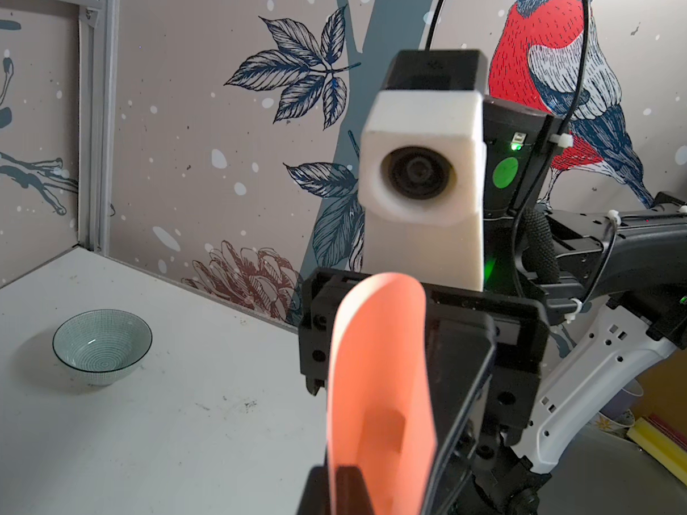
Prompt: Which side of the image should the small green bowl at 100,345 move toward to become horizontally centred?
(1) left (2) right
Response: 2

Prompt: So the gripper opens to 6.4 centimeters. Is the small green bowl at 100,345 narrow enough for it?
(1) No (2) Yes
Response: 1

